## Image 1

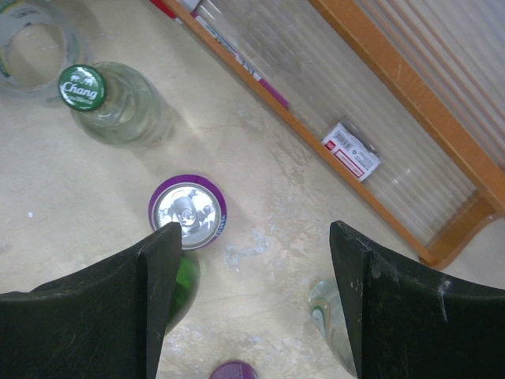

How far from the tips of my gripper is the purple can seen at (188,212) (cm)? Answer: 11.4 centimeters
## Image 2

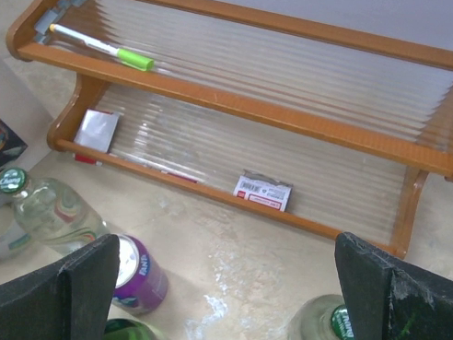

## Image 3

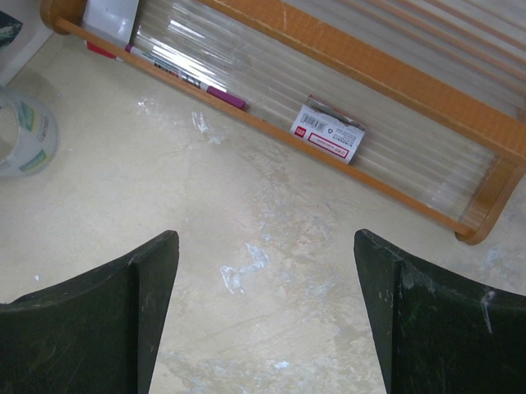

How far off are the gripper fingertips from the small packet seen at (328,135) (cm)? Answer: 20.4 centimeters
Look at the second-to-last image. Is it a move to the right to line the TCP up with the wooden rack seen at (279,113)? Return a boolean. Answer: True
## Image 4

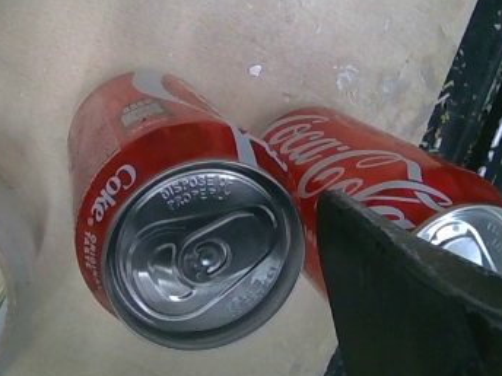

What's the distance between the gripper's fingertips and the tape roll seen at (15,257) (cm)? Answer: 8.7 centimeters
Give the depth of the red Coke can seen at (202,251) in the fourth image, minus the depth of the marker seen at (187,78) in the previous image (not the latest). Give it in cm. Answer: -19.5 centimeters
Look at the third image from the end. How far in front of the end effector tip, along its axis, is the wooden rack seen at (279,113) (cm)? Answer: 20.2 centimeters
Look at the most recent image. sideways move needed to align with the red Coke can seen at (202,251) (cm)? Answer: Right by 1.4 centimeters
